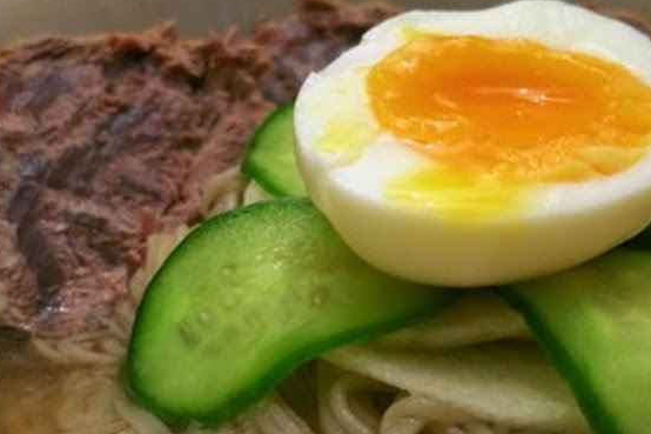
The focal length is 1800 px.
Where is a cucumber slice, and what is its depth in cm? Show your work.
Pixel: (257, 309)
Opposite edges: (126, 364), (450, 291)
Apparent size = sqrt((450 - 126)^2 + (364 - 291)^2) = 332 px
Physical size: about 4.1 cm
Depth = focal length * physical size / apparent size = 1800 * 4.1 / 332 = 22.2 cm
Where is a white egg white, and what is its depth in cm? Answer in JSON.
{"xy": [541, 211], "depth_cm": 20.7}
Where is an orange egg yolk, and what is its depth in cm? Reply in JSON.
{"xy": [510, 111], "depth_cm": 22.4}
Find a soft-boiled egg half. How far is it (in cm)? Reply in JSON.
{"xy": [498, 140], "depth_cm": 21.7}
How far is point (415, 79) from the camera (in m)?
0.232
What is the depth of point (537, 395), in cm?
21.8
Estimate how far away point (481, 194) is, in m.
0.208
